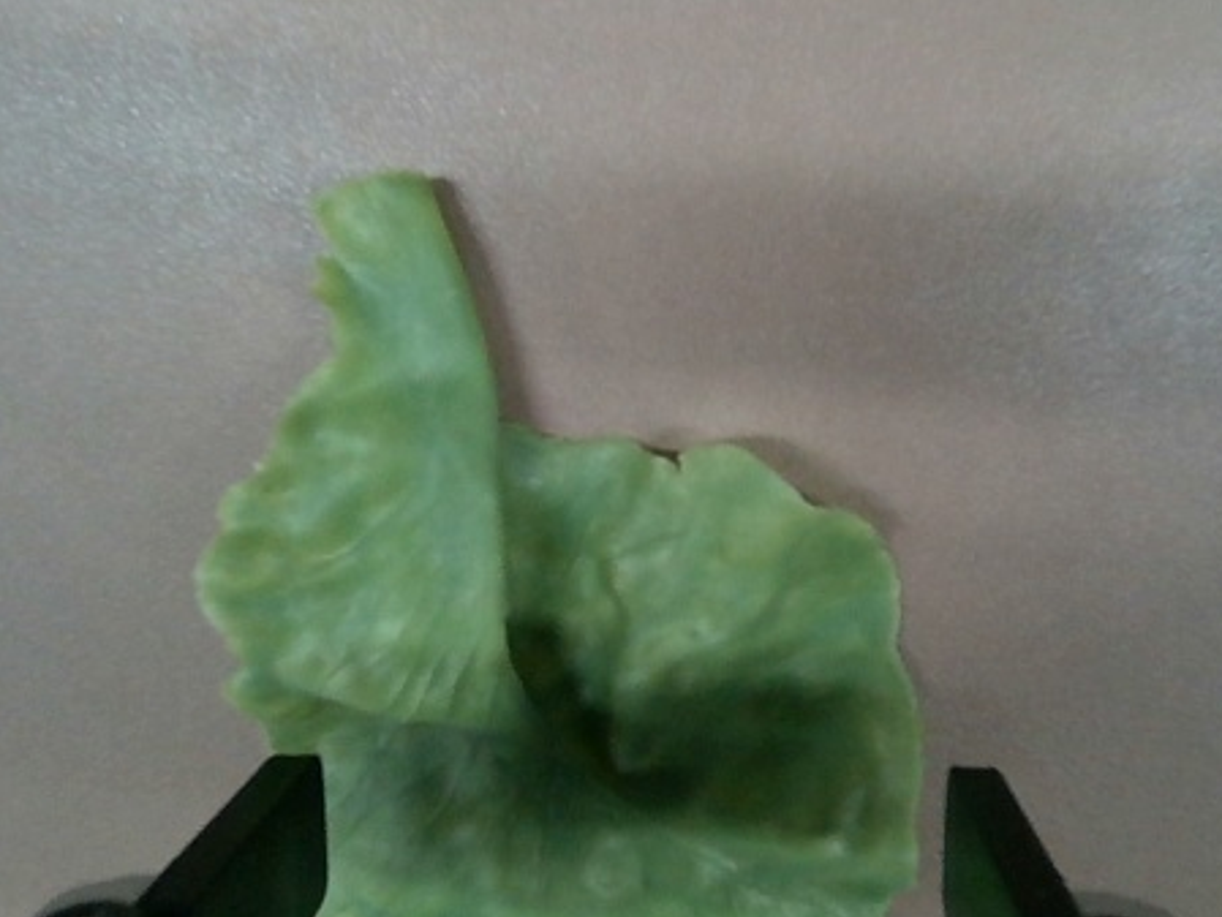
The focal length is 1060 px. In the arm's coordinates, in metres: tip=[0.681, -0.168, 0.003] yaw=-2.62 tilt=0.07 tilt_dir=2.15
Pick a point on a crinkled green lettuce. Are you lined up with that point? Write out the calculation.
Crinkled green lettuce: at (600, 774)
Spot straight below the gripper: (637, 803)
Offset right in the picture ≈ -0.006 m
Offset up in the picture ≈ 0.006 m
Picture right, in the arm's axes = (cos(yaw), sin(yaw)) = (cos(-2.62), sin(-2.62)) = (-0.867, -0.498)
Picture up, in the arm's axes = (-sin(yaw), cos(yaw)) = (0.498, -0.867)
Move = offset right × picture right + offset up × picture up = -0.006 × (-0.867, -0.498) + 0.006 × (0.498, -0.867) = (0.008, -0.002) m
Target = tip + move = (0.681, -0.168) + (0.008, -0.002) = (0.689, -0.170) m
Length of the move = √(0.008² + (-0.002)²) = 0.008 m
Lined up (within 0.02 m)? 0.008 < 0.02, so yes
